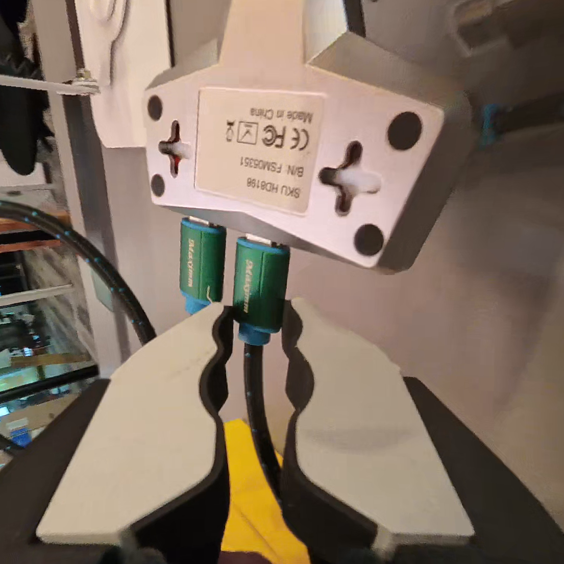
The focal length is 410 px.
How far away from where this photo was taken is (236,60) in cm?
11.0

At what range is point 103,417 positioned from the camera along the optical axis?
0.08m

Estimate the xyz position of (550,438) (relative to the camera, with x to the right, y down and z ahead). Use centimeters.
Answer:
(8.7, 5.3, 13.4)

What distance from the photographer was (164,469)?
67 mm

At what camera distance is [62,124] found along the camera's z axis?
509 mm

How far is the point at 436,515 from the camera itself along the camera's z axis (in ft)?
0.20

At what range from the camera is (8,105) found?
1.58m

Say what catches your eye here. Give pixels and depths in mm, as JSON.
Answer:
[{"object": "green plug", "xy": [260, 284], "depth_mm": 125}]

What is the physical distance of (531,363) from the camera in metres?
0.14

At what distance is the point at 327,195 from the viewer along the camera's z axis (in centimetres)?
9.7
